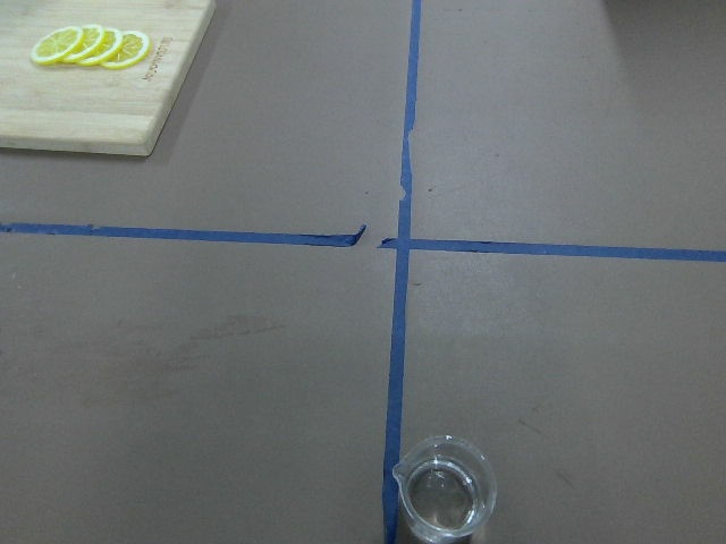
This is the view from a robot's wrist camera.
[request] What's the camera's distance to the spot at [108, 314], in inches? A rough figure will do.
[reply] 16
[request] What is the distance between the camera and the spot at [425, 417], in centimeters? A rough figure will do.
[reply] 35
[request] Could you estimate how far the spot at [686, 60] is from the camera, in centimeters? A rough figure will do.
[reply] 53
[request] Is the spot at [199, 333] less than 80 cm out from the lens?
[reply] yes
